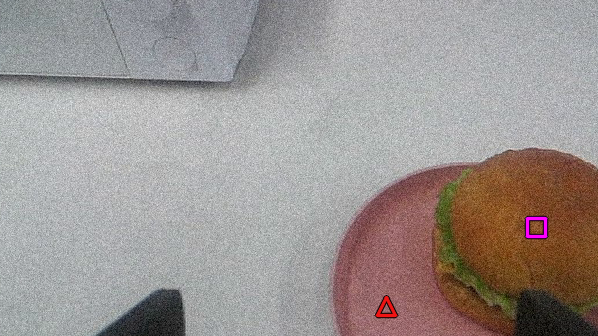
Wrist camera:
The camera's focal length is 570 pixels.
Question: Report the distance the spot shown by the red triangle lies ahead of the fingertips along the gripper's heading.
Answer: about 9.0 inches

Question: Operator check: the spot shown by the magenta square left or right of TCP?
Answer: right

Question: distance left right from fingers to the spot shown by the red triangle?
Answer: right 1.1 inches

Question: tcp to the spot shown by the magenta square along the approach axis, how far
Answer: about 7.3 inches

